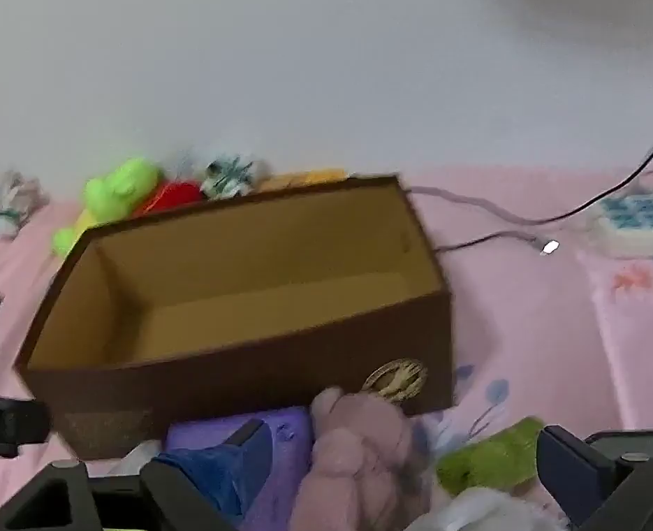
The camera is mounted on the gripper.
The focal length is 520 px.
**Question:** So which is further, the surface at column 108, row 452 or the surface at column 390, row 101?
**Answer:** the surface at column 390, row 101

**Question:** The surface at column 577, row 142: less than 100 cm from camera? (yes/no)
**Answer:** yes

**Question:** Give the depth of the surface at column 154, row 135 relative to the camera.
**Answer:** approximately 74.8 cm

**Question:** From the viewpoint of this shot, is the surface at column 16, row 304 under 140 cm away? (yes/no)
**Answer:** yes

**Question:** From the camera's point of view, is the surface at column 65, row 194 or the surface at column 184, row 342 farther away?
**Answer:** the surface at column 65, row 194

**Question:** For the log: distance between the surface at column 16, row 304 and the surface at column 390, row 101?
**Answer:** approximately 56.7 cm

